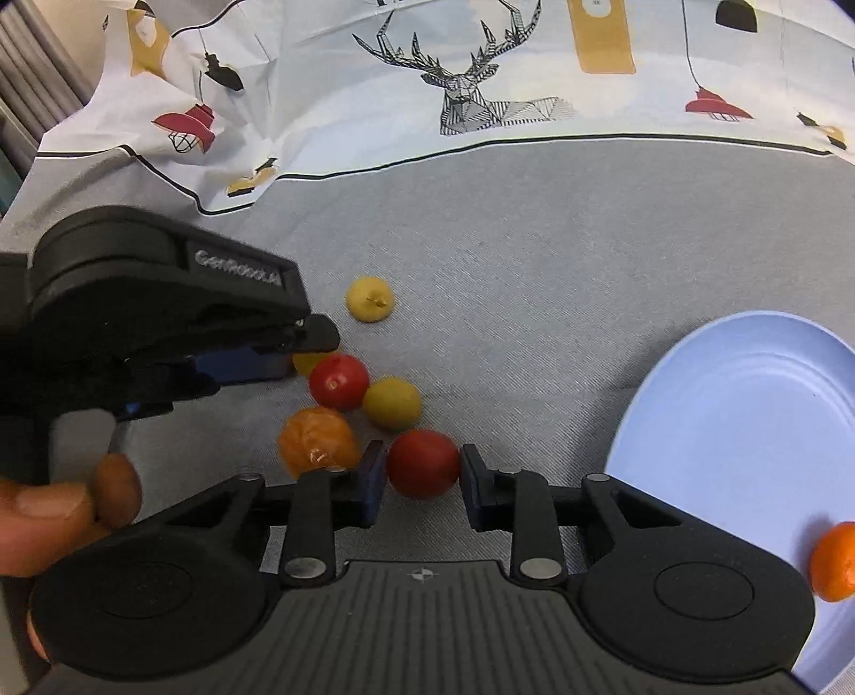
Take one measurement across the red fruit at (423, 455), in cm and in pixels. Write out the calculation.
Physical span ≈ 2.5 cm
Edges: (423, 429), (423, 499)
Span in pixels = 499 - 429 = 70 px
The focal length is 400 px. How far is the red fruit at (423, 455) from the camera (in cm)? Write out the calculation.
Distance from the camera = focal length * physical span / span in pixels = 400 * 2.5 / 70 = 14.3 cm
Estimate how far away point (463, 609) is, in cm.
4.9
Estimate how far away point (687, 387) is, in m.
0.16
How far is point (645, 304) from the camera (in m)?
0.20
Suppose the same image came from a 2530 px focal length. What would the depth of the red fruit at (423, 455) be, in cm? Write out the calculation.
Distance from the camera = focal length * physical span / span in pixels = 2530 * 2.5 / 70 = 90.4 cm
